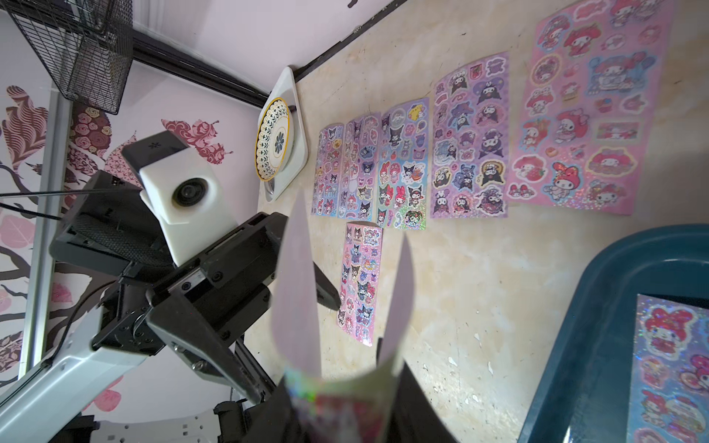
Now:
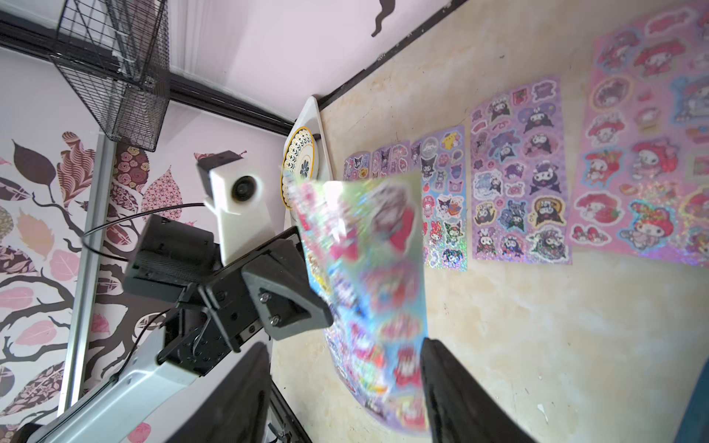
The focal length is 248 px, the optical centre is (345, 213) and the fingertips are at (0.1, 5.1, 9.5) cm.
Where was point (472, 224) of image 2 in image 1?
[431, 187]
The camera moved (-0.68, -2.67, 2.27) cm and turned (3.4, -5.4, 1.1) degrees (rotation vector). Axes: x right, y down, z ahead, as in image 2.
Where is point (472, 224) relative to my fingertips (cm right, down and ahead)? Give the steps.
Same point in image 1: (431, 187)
Lens distortion: small, but non-square pixels can throw off triangulation
Depth ≈ 28.9 cm
Right of the camera = (x − centre x) × depth ÷ focal length = (472 − 345) × 28.9 ÷ 248 = 14.8 cm
Down from the camera = (y − centre y) × depth ÷ focal length = (224 − 213) × 28.9 ÷ 248 = 1.3 cm
Offset = (right, down, depth) − fingertips = (14.8, 1.3, 28.9) − (0.1, 5.1, 9.5) = (14.7, -3.8, 19.4) cm
Between the fingers? no
